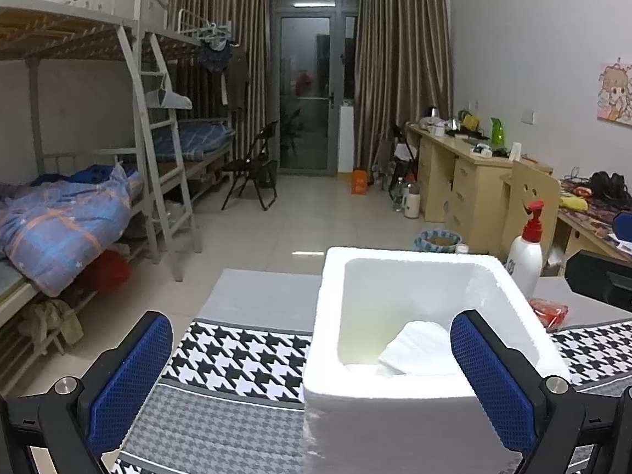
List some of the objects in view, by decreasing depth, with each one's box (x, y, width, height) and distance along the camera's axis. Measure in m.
black folding chair: [388, 121, 29, 78], 3.176 m
blue plaid blanket: [153, 120, 82, 42], 3.160 m
black folding chair: [222, 121, 56, 90], 3.117 m
wooden desk: [407, 125, 105, 128], 1.966 m
blue basket: [414, 228, 48, 25], 1.797 m
red plastic package: [78, 250, 53, 44], 1.513 m
wooden chair: [501, 161, 60, 99], 1.138 m
red plastic package: [528, 298, 40, 35], 0.411 m
white foam piece: [377, 321, 85, 54], 0.285 m

